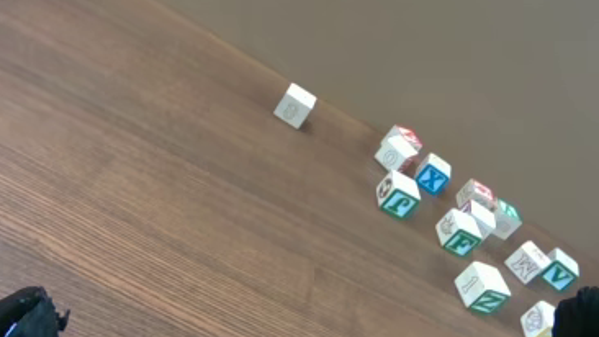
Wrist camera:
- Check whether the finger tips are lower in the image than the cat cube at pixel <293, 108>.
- Yes.
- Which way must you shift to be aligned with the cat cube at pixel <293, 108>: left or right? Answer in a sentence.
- In the photo, the cat cube at pixel <293, 108> is found to the left of the gripper.
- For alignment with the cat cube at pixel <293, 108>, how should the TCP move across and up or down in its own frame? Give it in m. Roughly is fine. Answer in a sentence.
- The sideways and vertical offset from the gripper's axis to the cat cube at pixel <293, 108> is 0.02 metres to the left and 0.15 metres down.
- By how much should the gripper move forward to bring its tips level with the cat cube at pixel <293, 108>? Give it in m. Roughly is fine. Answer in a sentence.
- The axial distance from the jaws to the cat cube at pixel <293, 108> is 0.42 metres.
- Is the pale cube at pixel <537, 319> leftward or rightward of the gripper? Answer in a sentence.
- The pale cube at pixel <537, 319> lies to the gripper's right.
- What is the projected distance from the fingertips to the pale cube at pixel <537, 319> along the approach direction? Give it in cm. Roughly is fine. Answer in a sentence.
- The approach-axis offset between the TCP and the pale cube at pixel <537, 319> is 28 centimetres.
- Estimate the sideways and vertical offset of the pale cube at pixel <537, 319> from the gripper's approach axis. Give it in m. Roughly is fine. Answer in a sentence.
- To line the gripper up with the pale cube at pixel <537, 319> in its own frame, it should move 0.20 metres to the right and 0.29 metres down.
